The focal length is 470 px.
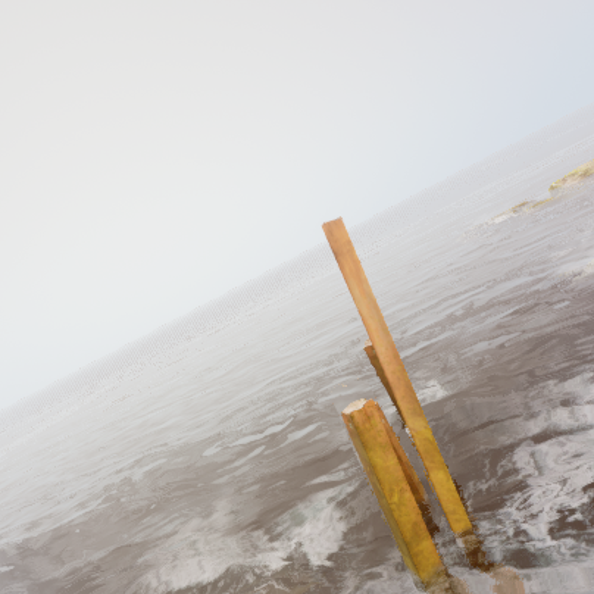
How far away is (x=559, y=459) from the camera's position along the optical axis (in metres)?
9.09

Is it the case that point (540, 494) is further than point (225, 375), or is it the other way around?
point (225, 375)

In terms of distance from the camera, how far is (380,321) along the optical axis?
6.87 m

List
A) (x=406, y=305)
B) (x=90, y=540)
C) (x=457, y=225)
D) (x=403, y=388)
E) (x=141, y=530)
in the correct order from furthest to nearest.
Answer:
1. (x=457, y=225)
2. (x=406, y=305)
3. (x=90, y=540)
4. (x=141, y=530)
5. (x=403, y=388)

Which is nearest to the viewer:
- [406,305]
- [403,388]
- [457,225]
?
[403,388]

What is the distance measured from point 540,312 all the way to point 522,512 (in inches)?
425

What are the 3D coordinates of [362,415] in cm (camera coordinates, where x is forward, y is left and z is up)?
(630, -88, -165)

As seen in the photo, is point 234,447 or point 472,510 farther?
point 234,447

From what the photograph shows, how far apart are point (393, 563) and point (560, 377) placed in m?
6.89

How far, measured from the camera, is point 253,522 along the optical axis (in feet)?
39.8

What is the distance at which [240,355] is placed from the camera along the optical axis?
4318 centimetres

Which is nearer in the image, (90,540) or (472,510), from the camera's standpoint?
(472,510)

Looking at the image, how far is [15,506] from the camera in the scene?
27.7 m

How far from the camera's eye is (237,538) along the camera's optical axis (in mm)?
11692

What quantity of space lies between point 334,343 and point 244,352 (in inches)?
657

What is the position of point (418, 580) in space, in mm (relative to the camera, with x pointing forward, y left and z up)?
(6459, -1746, -4115)

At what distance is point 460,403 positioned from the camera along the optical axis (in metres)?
13.3

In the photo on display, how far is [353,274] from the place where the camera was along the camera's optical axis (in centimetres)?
684

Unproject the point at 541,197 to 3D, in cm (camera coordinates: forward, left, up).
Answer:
(4592, -2264, 882)

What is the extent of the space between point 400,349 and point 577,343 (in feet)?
27.1

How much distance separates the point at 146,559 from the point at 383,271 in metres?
41.9

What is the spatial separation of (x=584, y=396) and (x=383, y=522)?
5483 mm

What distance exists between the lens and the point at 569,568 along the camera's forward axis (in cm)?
665
